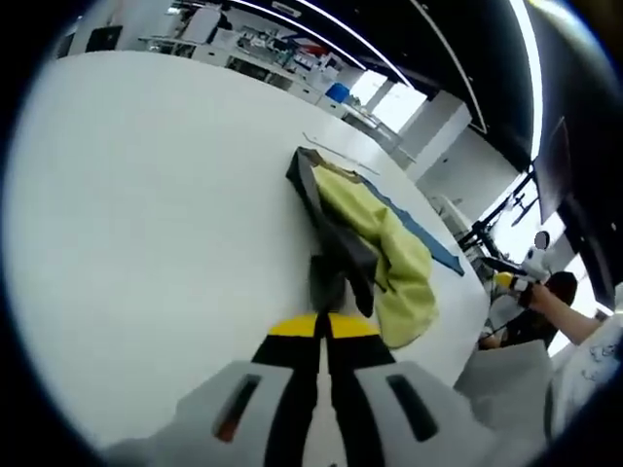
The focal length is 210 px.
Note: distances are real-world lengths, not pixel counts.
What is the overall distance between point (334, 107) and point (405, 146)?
8.897 ft

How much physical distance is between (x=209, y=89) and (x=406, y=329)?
0.64 meters

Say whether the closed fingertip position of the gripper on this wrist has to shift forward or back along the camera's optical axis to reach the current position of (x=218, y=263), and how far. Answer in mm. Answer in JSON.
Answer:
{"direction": "forward", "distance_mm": 27}

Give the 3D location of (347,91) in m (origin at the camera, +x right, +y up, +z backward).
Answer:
(0.358, 1.823, -2.310)

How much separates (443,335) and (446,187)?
17.734 feet

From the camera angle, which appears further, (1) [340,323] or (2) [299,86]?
(2) [299,86]

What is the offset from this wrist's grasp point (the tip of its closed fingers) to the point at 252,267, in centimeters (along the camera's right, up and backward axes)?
(-5.6, 1.6, -4.5)

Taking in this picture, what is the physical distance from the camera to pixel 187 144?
21.6 cm

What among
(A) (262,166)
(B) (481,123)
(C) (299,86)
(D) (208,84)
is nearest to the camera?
(A) (262,166)

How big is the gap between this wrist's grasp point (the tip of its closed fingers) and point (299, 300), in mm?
54

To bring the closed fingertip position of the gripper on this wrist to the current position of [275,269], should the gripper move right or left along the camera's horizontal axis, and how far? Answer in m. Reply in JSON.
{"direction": "left", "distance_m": 0.038}

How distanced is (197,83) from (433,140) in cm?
469.7

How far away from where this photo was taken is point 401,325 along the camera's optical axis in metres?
0.20

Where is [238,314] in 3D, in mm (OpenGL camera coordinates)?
(-60, -65, -134)

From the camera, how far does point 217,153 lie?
24.2 centimetres

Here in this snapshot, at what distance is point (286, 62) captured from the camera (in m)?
4.32

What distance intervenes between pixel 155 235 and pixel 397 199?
0.58 m

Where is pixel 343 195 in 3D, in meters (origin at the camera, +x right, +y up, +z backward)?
(0.033, 0.048, -0.299)

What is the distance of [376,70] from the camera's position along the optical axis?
5545 millimetres

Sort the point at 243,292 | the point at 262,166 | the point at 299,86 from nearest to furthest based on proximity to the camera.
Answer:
the point at 243,292, the point at 262,166, the point at 299,86

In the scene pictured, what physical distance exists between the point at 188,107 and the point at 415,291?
1.534ft

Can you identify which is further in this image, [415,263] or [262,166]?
[262,166]

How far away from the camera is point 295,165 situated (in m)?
0.30

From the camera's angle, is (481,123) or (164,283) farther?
(481,123)

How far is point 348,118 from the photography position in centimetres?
313.5

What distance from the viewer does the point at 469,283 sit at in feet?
1.74

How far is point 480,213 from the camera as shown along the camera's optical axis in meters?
3.84
